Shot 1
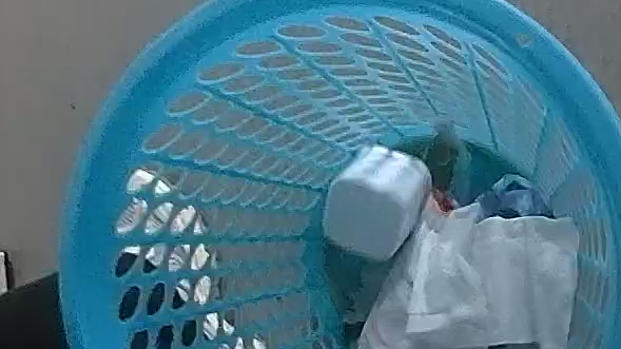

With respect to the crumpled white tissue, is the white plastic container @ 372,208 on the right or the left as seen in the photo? left
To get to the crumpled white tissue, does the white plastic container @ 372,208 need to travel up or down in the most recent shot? down
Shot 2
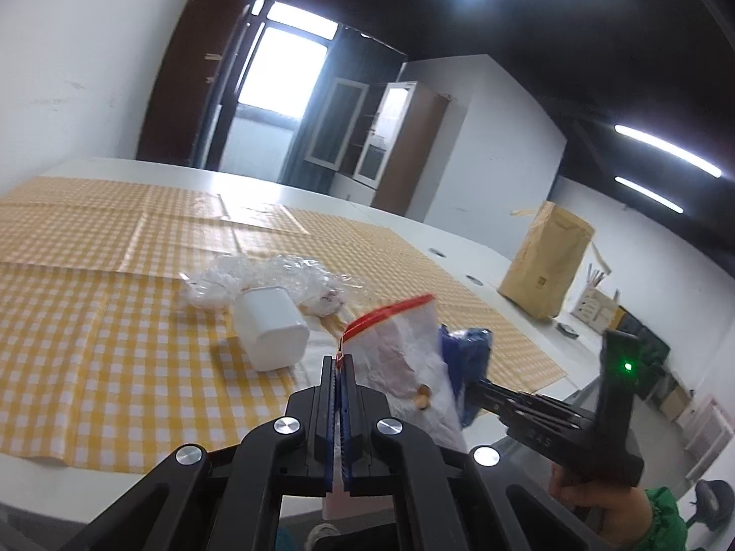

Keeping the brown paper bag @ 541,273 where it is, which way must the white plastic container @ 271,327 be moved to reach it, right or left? right
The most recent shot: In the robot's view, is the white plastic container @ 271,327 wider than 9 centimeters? No.
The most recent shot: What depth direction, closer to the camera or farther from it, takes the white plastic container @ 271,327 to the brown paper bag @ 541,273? farther
